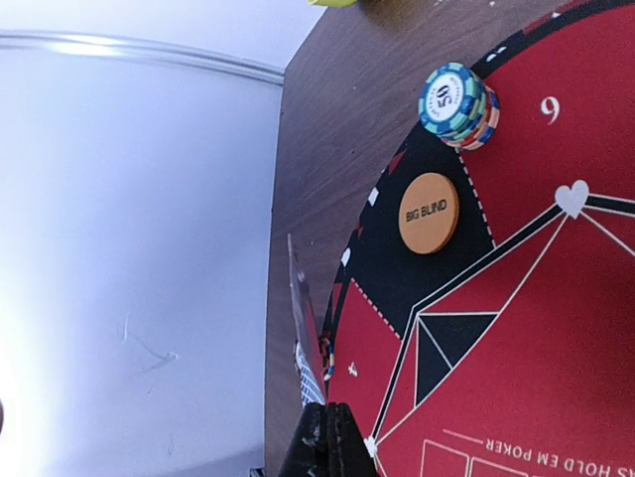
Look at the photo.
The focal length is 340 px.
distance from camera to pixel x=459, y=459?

around 14.1 cm

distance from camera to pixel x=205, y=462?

around 46.0 cm

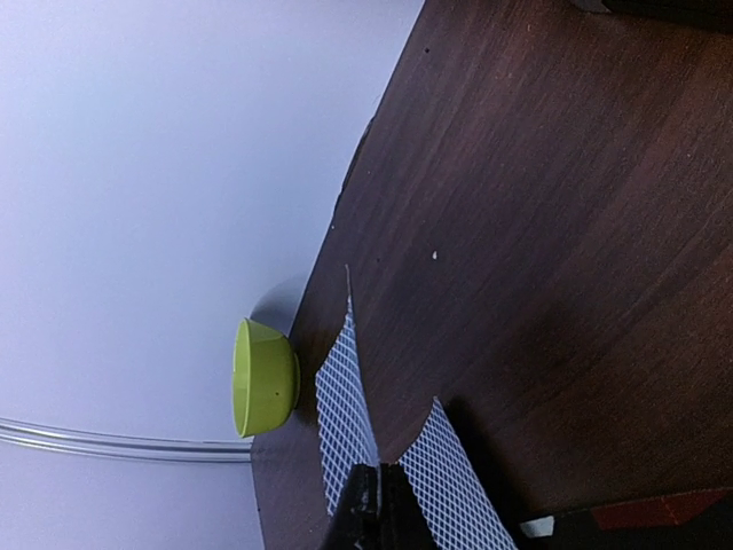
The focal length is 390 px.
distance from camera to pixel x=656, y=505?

around 6.8 cm

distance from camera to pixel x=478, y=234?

around 15.5 cm

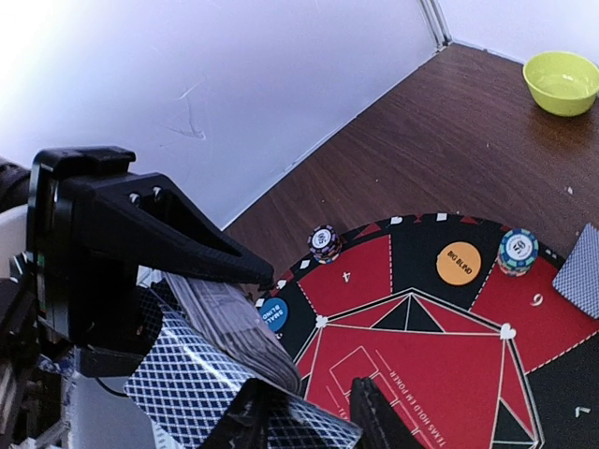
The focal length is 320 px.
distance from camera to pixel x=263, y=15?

around 43.6 cm

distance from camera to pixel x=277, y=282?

around 43.1 cm

